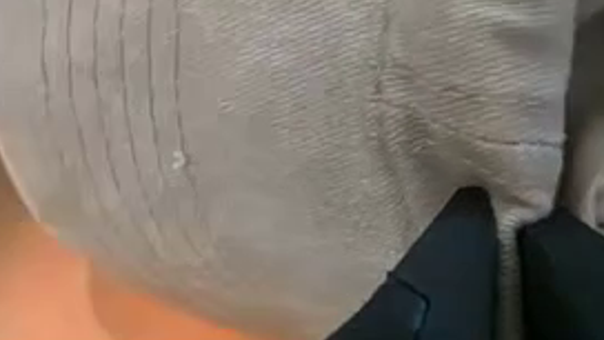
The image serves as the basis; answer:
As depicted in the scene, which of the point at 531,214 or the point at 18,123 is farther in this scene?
the point at 18,123

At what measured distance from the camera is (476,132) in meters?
0.089

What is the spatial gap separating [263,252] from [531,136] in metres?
0.051

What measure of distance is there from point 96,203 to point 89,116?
0.055 feet

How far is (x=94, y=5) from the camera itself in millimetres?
117

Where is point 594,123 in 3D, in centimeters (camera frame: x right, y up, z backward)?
(4.3, 0.7, -10.1)

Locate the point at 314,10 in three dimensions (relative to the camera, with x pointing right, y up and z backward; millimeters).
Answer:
(2, 22, -98)

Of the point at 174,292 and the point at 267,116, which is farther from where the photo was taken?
the point at 174,292

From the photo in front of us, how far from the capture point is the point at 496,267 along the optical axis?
0.265 ft

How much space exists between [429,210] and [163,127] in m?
0.045

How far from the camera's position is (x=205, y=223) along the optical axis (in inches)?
4.83

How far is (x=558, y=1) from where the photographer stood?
0.083 metres

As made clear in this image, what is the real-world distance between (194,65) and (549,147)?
54 millimetres

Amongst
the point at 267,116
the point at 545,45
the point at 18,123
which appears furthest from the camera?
the point at 18,123

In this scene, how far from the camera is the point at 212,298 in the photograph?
0.134 m

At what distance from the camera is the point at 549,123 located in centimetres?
8.7

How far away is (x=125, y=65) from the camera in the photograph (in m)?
0.117

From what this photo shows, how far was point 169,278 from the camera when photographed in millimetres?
135

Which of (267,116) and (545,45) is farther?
(267,116)

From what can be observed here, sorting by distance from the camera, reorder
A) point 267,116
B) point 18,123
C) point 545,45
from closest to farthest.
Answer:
point 545,45 < point 267,116 < point 18,123

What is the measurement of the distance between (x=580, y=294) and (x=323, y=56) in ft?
0.158

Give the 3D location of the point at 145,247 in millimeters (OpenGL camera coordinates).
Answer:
(-27, -13, -133)
